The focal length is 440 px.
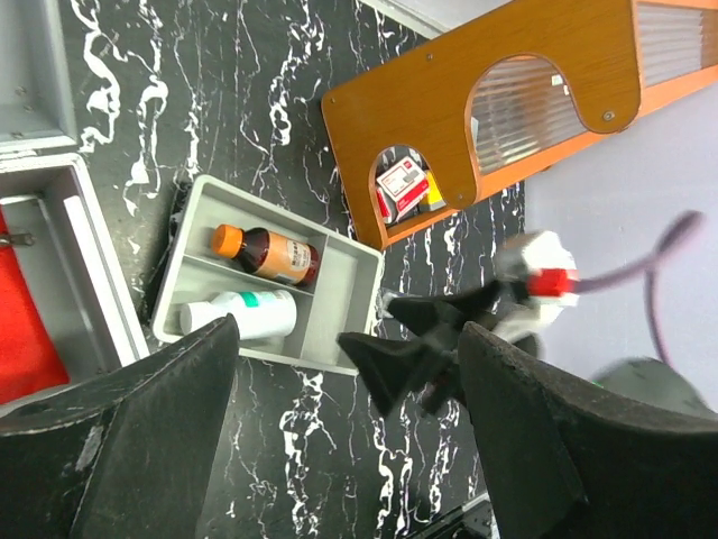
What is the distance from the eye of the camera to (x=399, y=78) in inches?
16.16

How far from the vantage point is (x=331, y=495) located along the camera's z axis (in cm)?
50.9

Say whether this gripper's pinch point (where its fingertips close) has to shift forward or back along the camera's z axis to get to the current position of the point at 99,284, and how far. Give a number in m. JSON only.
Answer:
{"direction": "forward", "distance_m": 0.103}

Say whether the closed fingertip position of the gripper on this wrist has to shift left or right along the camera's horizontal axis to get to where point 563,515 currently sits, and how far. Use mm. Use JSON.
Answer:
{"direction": "right", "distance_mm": 38}

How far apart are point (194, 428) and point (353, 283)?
42.2 cm

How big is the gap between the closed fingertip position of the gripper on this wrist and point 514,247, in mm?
161

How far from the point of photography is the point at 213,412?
0.410ft

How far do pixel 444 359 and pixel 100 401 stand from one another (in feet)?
0.761

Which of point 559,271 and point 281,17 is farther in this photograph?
point 281,17

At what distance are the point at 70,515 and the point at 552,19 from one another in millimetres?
370

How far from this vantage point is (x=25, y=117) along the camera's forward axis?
23.1cm

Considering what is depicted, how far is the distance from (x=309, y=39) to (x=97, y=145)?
0.862 feet

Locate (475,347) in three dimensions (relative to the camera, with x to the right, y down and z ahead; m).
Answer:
(0.036, 0.022, 0.127)

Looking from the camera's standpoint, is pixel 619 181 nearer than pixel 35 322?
No

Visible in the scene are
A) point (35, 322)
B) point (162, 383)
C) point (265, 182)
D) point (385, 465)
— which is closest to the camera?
point (162, 383)

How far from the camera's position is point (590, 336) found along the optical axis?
77.7cm

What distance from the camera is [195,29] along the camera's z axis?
401mm

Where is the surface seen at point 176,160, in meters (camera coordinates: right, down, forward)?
(-0.155, -0.100, 0.390)

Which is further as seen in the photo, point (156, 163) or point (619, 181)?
point (619, 181)

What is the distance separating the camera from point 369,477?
550mm

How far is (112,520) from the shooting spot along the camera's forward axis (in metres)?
0.075

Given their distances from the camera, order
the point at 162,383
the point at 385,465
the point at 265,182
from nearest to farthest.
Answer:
1. the point at 162,383
2. the point at 265,182
3. the point at 385,465

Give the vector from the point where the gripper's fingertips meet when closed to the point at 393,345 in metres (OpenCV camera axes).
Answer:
(0.033, 0.035, 0.179)

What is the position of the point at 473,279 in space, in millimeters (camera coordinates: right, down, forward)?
(197, 10, 706)

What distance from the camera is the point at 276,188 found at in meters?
0.460

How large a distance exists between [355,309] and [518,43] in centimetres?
31.1

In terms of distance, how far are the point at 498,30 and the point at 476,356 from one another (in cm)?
30.4
